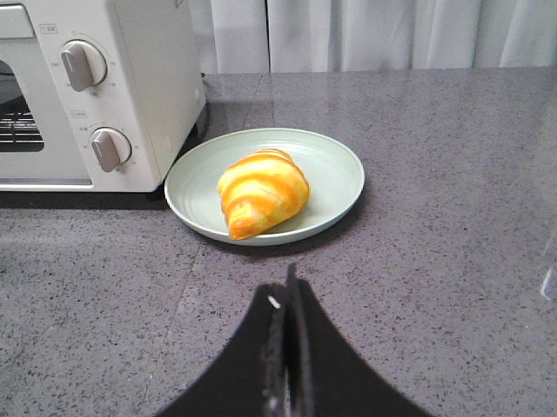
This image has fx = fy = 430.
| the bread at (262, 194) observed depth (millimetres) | 349 |
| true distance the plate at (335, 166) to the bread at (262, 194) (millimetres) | 132 |
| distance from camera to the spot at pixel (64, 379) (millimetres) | 284 |
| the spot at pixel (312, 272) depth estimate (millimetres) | 350 |
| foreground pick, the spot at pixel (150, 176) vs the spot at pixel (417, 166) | spot at pixel (150, 176) |
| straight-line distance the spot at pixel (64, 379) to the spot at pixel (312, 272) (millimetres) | 190 |
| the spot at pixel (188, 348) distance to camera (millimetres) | 298 |
